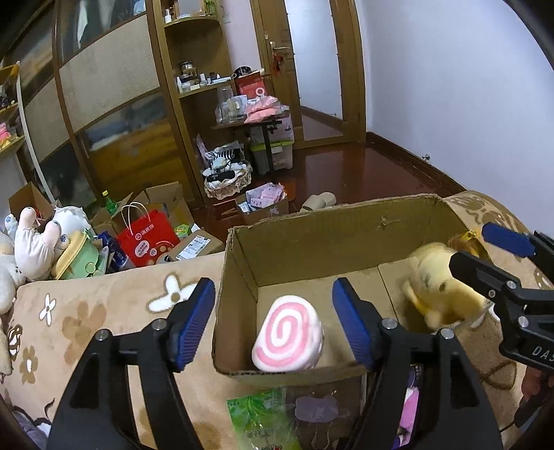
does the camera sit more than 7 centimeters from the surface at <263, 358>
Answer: Yep
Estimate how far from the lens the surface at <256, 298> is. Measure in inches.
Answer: 10.1 inches
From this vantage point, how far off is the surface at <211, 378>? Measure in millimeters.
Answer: 187 millimeters
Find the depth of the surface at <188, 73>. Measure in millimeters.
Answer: 922 millimeters
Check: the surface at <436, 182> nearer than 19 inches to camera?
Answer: Nope
